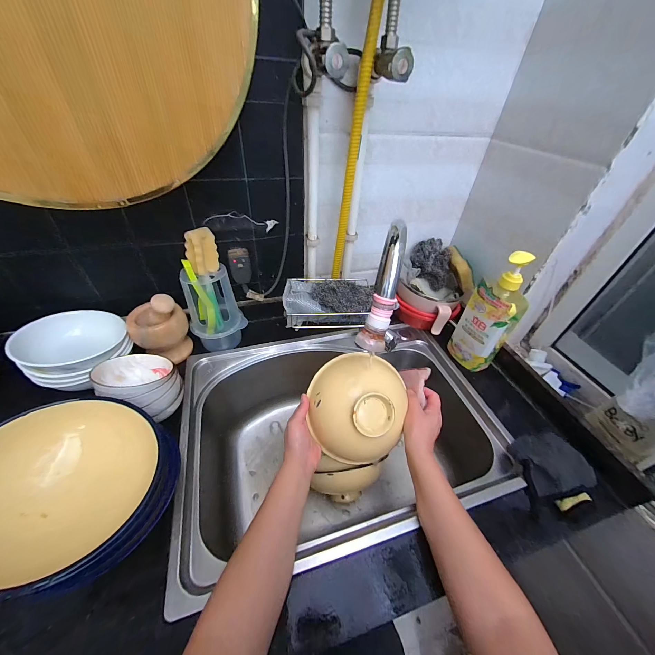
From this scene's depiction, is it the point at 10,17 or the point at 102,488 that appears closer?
the point at 10,17

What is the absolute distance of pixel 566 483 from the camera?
436mm

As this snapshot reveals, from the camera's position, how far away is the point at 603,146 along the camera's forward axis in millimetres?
415

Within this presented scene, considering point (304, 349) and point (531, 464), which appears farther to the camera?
point (304, 349)

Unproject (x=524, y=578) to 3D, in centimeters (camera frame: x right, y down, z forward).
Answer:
(45.4, 57.7, 63.3)

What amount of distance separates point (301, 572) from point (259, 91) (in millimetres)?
701

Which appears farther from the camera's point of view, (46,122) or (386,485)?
(386,485)

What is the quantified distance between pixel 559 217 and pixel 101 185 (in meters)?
0.715

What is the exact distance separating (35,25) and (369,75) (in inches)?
14.82

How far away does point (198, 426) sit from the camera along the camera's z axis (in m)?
0.506

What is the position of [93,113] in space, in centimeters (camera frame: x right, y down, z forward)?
(-26.5, -24.3, 31.2)

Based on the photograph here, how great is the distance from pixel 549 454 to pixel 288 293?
21.10 inches

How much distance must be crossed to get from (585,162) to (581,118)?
0.226 ft

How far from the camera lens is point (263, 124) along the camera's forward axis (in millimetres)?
466

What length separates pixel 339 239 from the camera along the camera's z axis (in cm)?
57.9

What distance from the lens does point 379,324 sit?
36.1 centimetres

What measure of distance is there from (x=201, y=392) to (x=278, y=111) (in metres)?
0.528

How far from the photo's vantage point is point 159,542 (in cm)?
36.6

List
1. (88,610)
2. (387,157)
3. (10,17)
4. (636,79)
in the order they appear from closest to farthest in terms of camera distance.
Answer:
(10,17), (88,610), (636,79), (387,157)

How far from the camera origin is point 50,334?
1.638 feet

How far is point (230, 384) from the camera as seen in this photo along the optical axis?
2.087 ft

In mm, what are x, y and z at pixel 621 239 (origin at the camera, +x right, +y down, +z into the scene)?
(528, -158, 494)

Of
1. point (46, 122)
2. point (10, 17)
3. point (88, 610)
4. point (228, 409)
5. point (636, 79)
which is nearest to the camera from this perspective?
point (10, 17)
